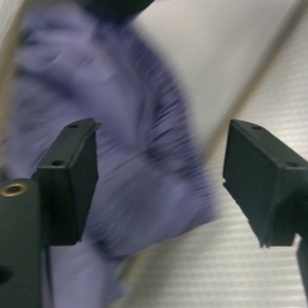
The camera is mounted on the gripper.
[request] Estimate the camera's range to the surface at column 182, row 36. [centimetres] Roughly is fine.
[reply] Maybe 21 centimetres.
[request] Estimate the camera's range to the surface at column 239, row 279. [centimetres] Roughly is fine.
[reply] Maybe 13 centimetres.
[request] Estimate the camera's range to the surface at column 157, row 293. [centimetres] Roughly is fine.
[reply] Maybe 13 centimetres.
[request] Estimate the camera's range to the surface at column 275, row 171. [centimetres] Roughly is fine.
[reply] Maybe 7 centimetres.
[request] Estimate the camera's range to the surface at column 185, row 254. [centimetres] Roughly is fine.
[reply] Maybe 14 centimetres.
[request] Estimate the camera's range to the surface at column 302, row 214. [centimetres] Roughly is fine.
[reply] Maybe 7 centimetres.
